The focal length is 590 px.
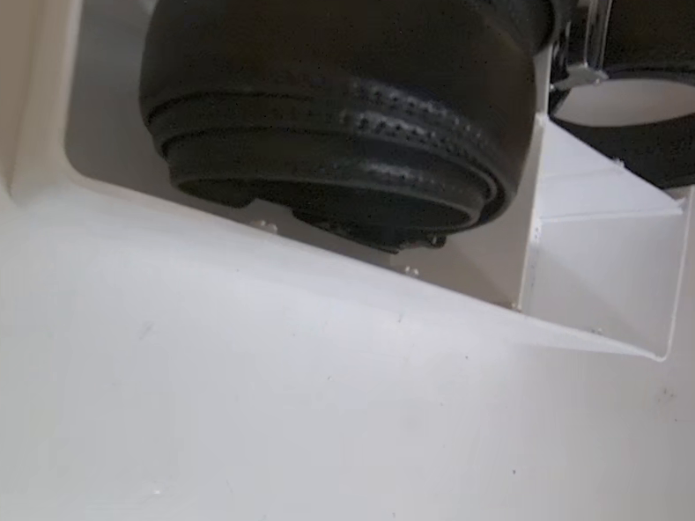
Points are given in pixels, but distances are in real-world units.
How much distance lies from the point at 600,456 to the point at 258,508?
0.916 feet

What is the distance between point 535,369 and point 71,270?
29.0 cm

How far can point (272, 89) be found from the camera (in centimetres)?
15.4

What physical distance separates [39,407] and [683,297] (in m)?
0.489

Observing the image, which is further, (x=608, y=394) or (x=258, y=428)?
(x=608, y=394)

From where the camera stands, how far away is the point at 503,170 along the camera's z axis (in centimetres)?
18.5

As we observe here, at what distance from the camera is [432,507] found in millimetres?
327

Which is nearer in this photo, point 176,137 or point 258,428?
point 176,137

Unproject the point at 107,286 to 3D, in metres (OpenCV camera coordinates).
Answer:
(-0.092, 0.009, 0.213)

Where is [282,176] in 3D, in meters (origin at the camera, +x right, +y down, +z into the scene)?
(-0.019, -0.021, 0.165)

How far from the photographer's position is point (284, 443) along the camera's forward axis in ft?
0.866

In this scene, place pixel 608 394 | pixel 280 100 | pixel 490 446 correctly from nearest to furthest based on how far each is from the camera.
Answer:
1. pixel 280 100
2. pixel 490 446
3. pixel 608 394

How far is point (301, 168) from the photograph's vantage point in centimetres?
16.3

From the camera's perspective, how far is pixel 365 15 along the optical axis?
0.157m

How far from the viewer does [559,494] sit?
403 millimetres

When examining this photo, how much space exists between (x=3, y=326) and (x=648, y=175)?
0.325 meters

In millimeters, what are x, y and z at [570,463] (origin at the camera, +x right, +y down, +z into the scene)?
(143, 128, 411)

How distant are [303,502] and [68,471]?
11.3cm

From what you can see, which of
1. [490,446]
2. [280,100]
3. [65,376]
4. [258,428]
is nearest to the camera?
[280,100]

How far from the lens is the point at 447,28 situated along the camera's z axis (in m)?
0.165

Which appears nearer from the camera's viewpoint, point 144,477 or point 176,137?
point 176,137

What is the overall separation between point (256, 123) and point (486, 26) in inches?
2.62

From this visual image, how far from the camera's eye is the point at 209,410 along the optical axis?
0.787 ft
